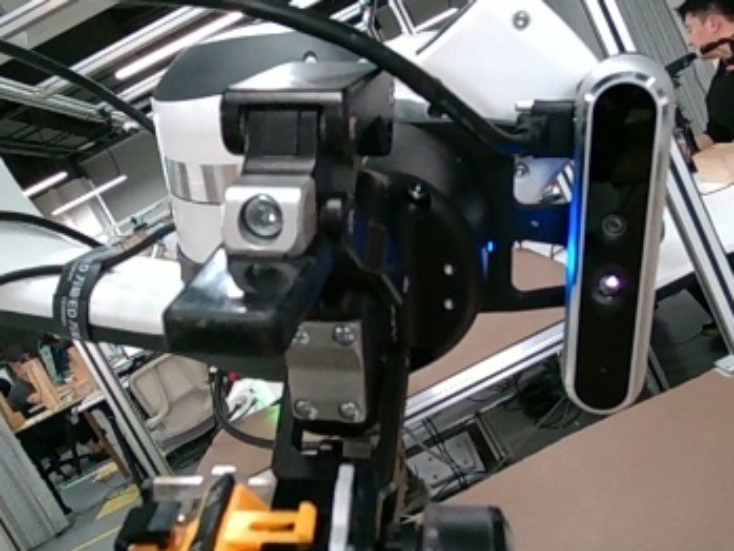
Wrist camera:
Compare the depth of the spot at pixel (623, 129) and the spot at pixel (659, 484). Which is farther?
The spot at pixel (659, 484) is more distant.
nearer the camera? the spot at pixel (627, 465) or the spot at pixel (371, 169)
The closer one is the spot at pixel (371, 169).
Please tell me the depth of the spot at pixel (255, 509) as seen from the camera. [cm]
13.5 centimeters or so.
the depth at the spot at pixel (3, 276), in cm?
The camera is 38.3 centimeters from the spot at pixel (3, 276).
Estimate how far from the lens the spot at pixel (232, 305) is. [cm]
Around 16.0 centimeters.
Give the 3D distance separating the spot at pixel (232, 305) and the spot at pixel (371, 169). [cm]
Around 6.8 centimeters, point to point.
